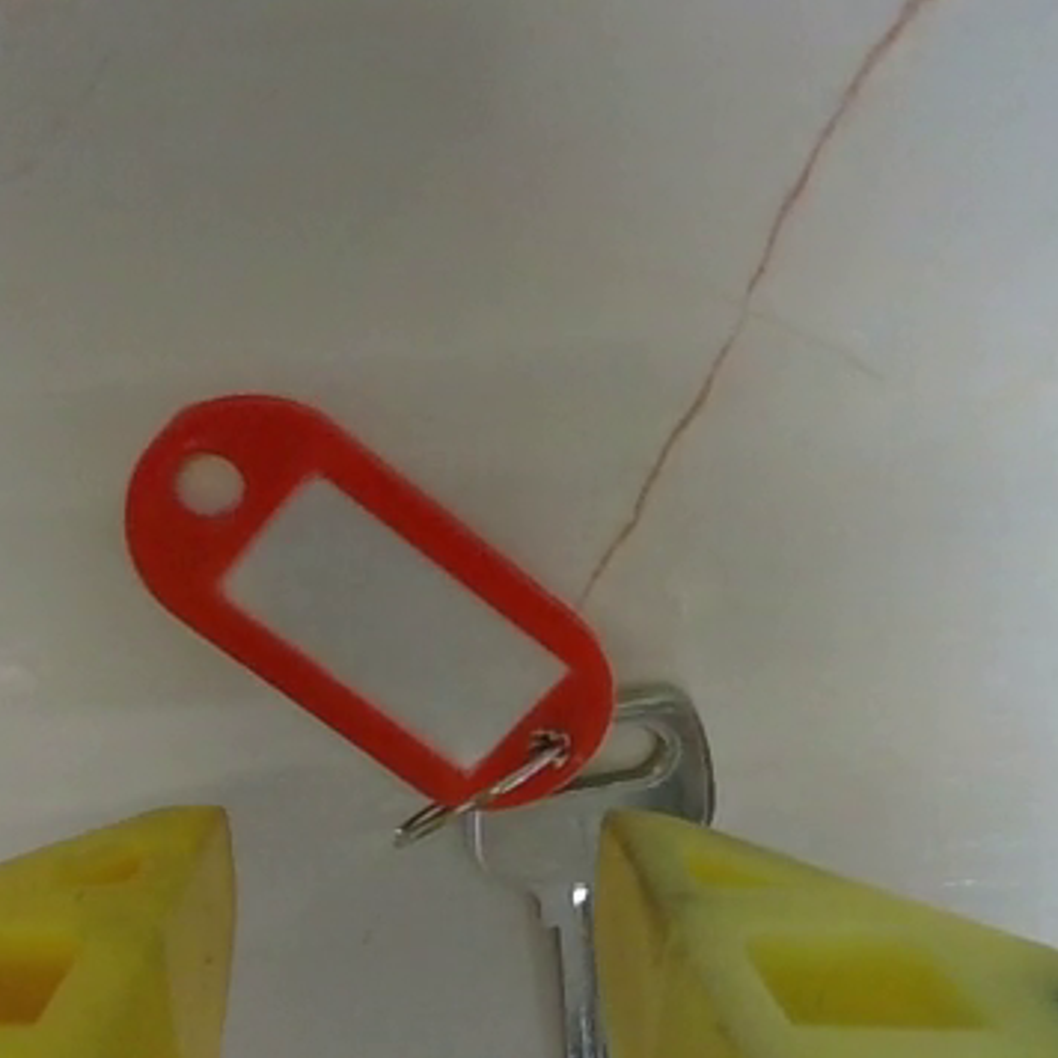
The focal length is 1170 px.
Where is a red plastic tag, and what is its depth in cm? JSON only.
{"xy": [367, 592], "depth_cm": 10.5}
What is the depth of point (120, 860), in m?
0.082
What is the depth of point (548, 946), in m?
0.120
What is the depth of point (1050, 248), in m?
0.099
